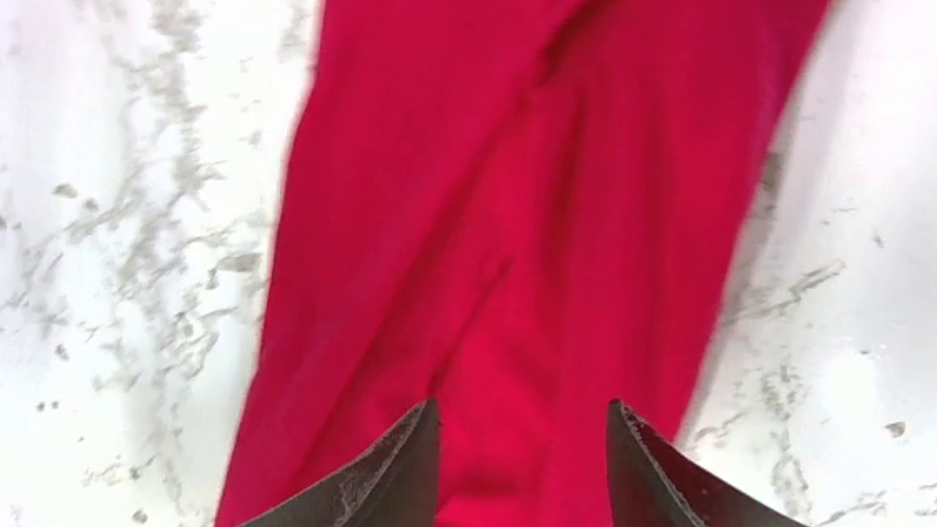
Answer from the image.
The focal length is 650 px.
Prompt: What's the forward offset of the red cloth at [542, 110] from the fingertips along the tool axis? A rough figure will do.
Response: 12 centimetres

